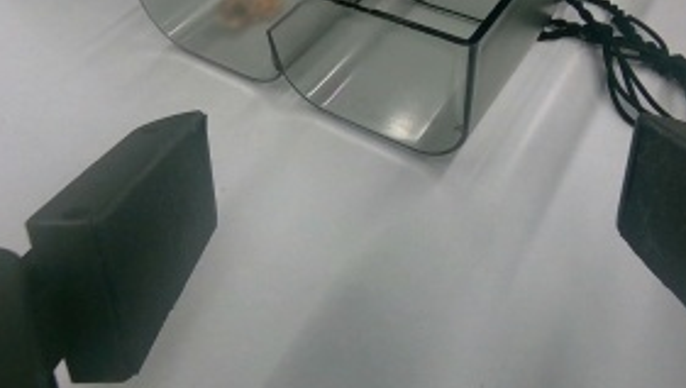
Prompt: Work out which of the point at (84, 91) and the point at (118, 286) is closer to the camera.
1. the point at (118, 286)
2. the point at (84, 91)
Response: 1

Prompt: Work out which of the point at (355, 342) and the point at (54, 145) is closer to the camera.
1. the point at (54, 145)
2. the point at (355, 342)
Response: 2

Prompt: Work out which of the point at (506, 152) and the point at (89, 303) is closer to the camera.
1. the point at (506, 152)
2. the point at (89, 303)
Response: 2

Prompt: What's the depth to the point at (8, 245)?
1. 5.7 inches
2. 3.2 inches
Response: 1

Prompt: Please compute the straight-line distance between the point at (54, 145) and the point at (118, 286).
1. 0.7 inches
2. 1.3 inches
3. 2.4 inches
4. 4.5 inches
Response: 4

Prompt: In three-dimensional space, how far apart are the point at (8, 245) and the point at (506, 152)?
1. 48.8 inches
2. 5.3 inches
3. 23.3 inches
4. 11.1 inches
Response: 2

